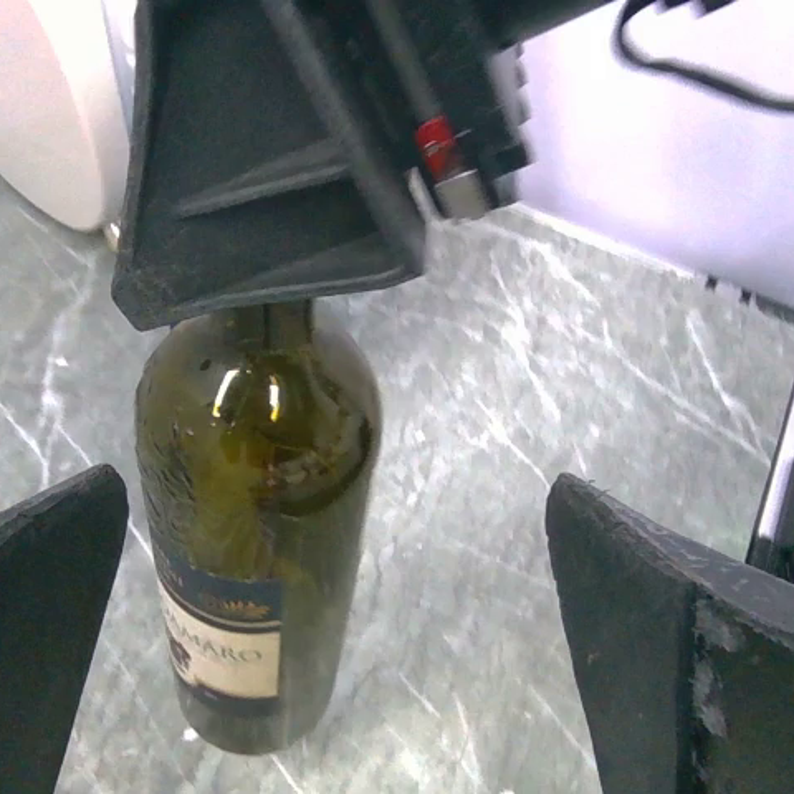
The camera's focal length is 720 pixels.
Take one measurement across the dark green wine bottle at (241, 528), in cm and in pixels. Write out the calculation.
Physical size ~ 6.2 cm
Opposite edges: (151, 532), (361, 525)
Size in the image = sqrt((361 - 151)**2 + (532 - 525)**2) = 210 px
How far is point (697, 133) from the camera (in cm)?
56.1
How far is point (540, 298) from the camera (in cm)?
56.0
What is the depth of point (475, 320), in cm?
54.2
